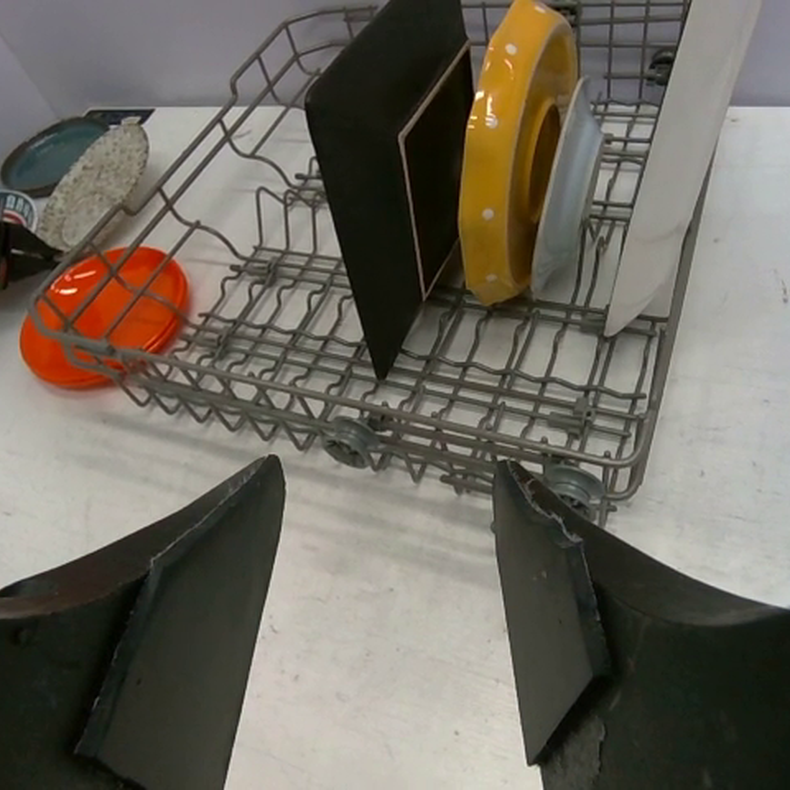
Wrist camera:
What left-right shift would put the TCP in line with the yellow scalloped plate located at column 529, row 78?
Estimate: 6.8cm right.
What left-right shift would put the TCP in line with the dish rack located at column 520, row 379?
Estimate: 8.0cm right.
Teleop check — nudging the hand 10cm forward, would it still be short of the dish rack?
Yes
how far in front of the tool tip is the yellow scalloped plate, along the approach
28.2cm forward.
